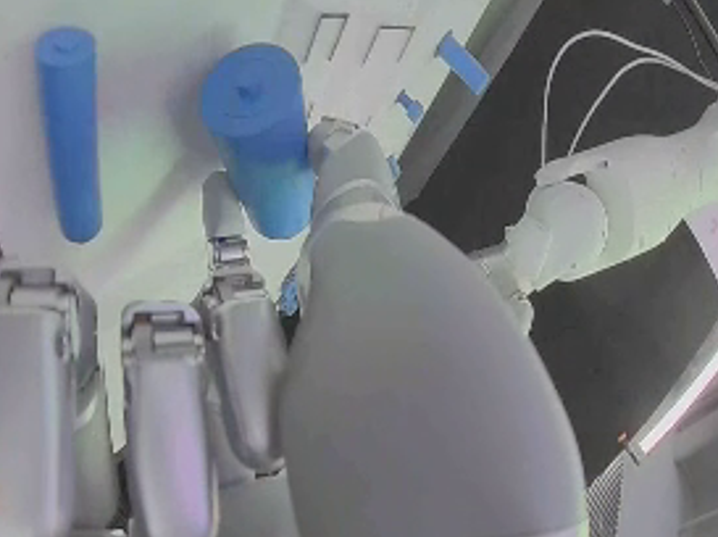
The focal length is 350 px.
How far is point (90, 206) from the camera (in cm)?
8.7
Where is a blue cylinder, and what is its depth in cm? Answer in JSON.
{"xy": [67, 53], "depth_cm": 6.1}
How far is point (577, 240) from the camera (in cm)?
30.8
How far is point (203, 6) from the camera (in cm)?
9.1
